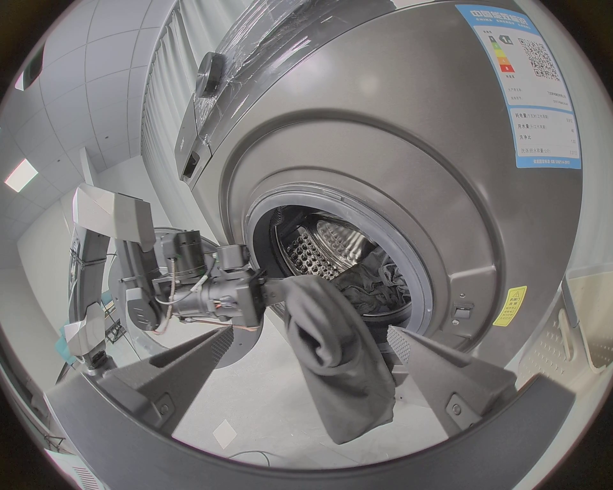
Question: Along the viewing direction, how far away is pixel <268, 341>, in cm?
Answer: about 76 cm

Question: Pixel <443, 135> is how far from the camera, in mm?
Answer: about 72 mm

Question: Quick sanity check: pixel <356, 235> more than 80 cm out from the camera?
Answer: no

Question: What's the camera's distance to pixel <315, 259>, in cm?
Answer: about 61 cm

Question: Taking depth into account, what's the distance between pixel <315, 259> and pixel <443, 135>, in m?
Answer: about 0.56 m

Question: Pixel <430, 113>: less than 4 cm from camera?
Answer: no

